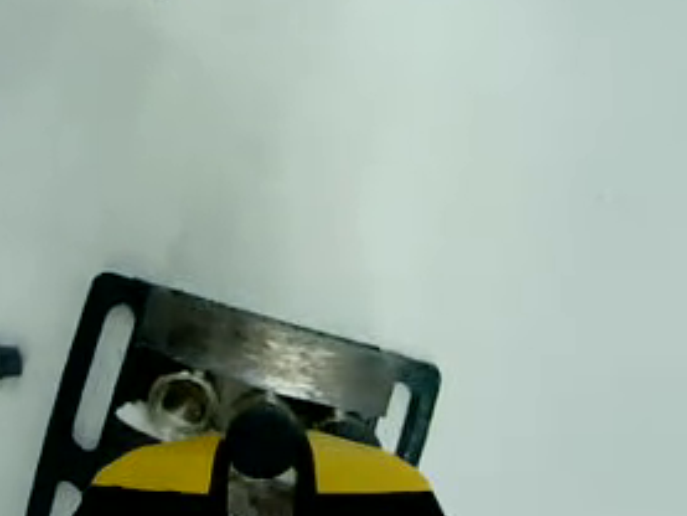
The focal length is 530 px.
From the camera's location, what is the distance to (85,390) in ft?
0.56

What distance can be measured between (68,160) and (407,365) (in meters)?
0.15

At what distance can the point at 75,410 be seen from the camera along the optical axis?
169 millimetres

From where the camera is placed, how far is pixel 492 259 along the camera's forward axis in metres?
0.22

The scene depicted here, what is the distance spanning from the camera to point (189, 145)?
19.8cm

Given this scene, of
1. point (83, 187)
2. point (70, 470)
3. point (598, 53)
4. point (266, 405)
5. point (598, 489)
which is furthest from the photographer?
point (598, 53)

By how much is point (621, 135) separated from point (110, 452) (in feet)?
0.90

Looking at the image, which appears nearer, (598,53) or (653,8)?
(598,53)

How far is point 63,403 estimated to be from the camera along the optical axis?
6.61 inches

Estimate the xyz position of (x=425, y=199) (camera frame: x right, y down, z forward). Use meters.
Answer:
(0.034, -0.023, 0.214)

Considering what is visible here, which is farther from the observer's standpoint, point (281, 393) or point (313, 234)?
point (313, 234)

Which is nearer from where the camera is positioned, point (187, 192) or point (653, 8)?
point (187, 192)

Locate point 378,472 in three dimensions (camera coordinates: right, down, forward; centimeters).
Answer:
(0.8, 4.1, 9.4)

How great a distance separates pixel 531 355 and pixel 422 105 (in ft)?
0.39

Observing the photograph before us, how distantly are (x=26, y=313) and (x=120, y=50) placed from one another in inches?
4.68

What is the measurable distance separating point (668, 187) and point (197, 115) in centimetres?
24.3

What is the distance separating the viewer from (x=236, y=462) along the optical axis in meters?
0.12

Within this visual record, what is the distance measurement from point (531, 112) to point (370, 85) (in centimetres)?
8.1

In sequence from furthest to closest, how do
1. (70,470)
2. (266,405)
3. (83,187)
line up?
(83,187) → (70,470) → (266,405)

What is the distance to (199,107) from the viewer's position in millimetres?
202

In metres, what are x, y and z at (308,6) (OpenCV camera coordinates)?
(-0.013, -0.114, 0.221)

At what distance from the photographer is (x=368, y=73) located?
220 millimetres

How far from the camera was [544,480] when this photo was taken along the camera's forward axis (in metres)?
0.20
